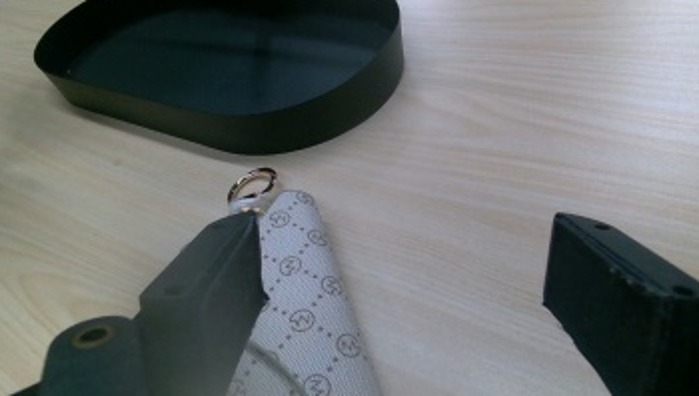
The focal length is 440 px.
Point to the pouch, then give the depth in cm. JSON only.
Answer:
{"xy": [316, 341], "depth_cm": 14.3}

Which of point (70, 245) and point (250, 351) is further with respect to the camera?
point (70, 245)

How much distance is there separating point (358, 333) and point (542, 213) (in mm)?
99

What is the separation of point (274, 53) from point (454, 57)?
128 mm

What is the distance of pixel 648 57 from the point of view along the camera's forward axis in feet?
0.795

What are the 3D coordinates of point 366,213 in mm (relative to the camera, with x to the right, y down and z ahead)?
(8, 7, 208)

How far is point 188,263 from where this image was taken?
0.076m

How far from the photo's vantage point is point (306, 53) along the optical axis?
309 mm

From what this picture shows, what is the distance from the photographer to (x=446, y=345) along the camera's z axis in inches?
6.30

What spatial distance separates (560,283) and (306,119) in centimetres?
17.0

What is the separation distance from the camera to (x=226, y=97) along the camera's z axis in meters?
0.295

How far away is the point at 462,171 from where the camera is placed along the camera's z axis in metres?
0.214

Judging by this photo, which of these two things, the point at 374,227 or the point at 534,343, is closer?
the point at 534,343

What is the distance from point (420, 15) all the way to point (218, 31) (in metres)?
0.163

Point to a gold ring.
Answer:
[252, 185]

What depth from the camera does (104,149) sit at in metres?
0.286

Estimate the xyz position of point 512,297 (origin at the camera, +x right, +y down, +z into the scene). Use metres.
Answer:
(0.064, 0.039, 0.167)

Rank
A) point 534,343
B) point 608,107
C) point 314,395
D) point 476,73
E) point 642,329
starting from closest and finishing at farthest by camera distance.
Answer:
1. point 642,329
2. point 314,395
3. point 534,343
4. point 608,107
5. point 476,73

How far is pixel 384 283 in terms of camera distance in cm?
18.3
